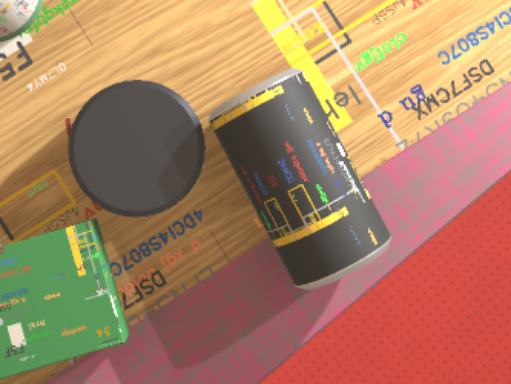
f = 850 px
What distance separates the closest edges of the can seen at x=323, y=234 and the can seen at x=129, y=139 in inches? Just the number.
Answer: 0.2
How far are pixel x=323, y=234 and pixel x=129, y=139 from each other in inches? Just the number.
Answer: 5.2
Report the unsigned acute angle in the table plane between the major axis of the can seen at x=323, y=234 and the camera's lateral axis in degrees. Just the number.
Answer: 62
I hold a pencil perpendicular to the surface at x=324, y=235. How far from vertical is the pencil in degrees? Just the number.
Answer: 10
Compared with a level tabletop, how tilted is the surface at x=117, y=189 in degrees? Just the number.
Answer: 0
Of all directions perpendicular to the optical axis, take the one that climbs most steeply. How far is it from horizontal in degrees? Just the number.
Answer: 3
